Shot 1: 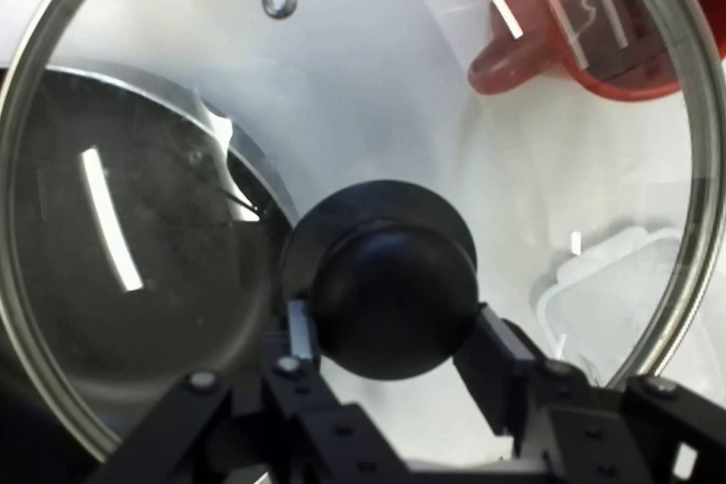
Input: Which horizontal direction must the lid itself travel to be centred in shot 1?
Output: left
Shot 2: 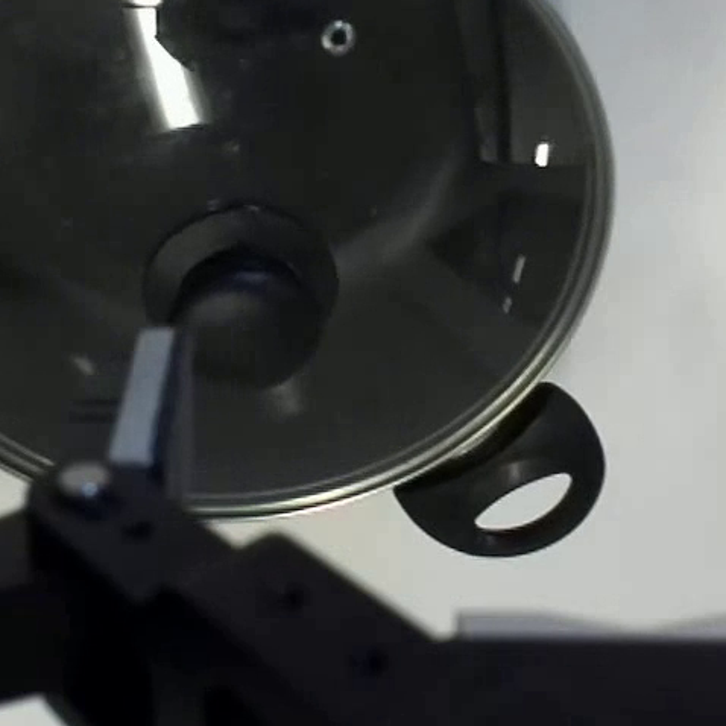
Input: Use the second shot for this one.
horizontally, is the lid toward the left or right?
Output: left
